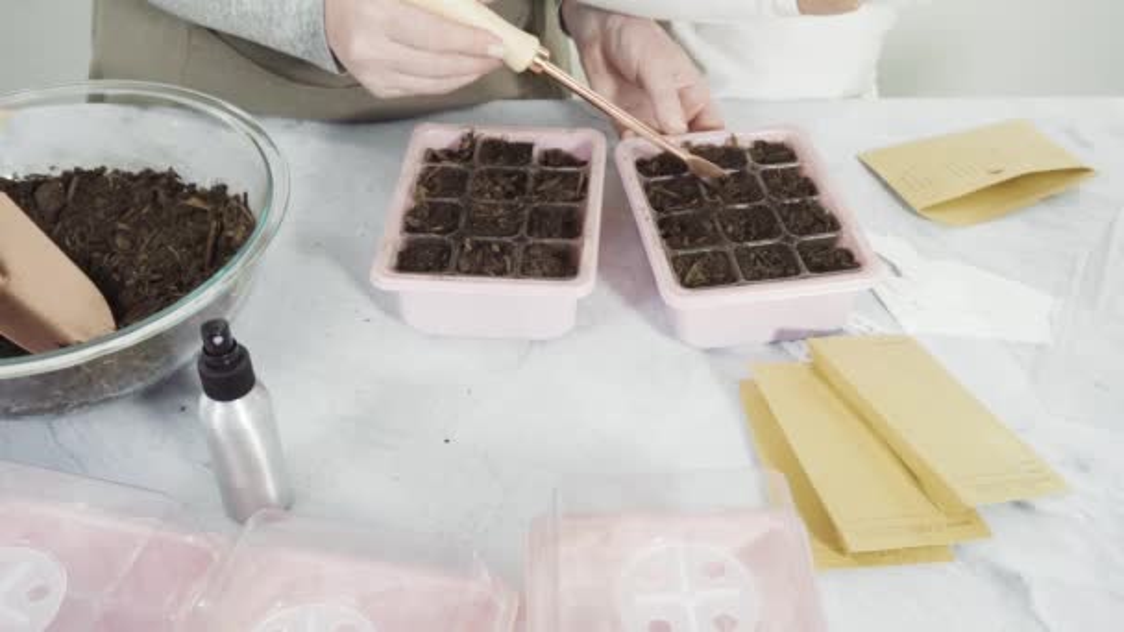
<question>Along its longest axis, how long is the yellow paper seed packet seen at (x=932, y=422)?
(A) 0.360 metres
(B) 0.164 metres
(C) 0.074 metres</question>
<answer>B</answer>
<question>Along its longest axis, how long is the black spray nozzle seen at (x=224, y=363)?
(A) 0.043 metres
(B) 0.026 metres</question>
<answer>A</answer>
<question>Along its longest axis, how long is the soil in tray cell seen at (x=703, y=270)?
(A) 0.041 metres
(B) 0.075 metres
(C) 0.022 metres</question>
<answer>A</answer>
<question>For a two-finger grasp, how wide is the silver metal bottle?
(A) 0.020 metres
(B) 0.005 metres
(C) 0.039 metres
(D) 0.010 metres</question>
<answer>C</answer>
